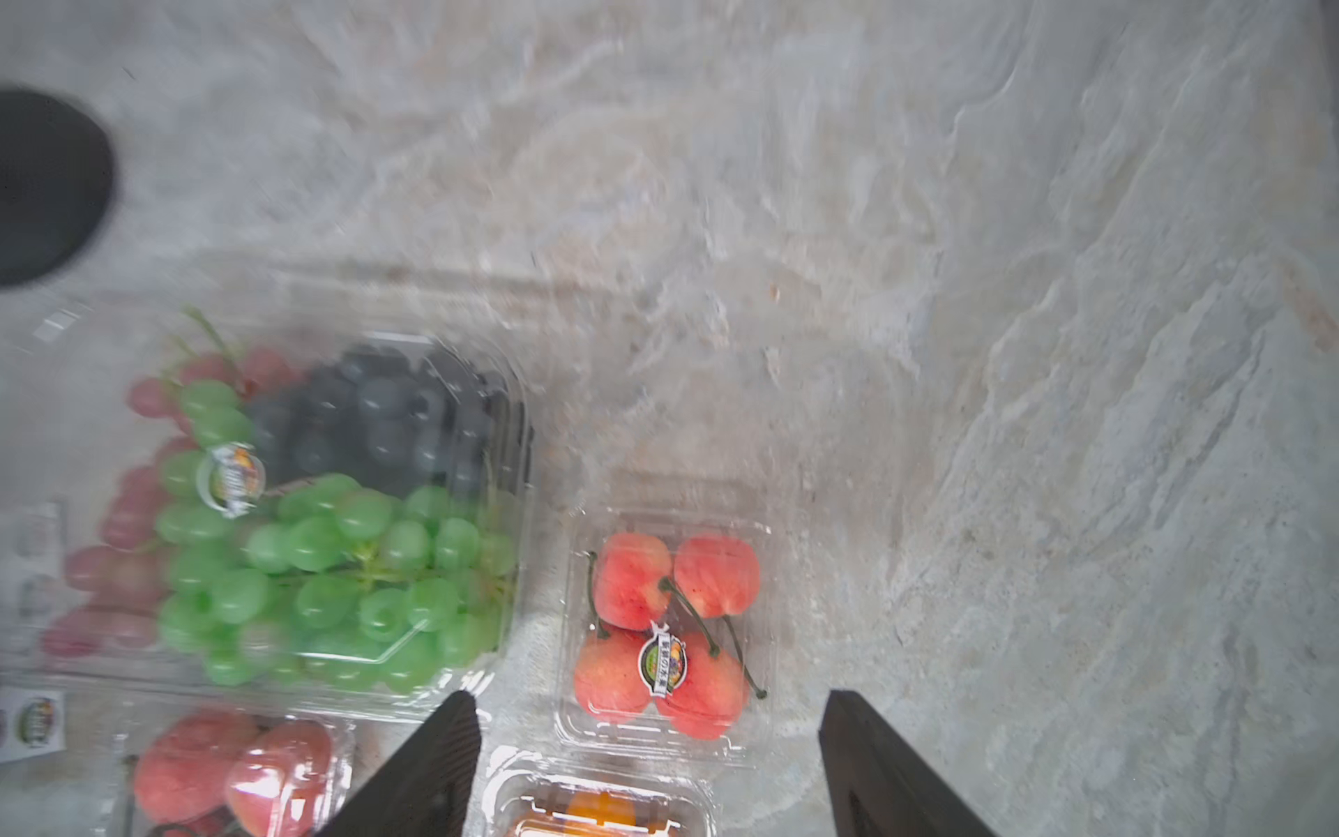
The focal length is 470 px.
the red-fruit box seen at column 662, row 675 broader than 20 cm No.
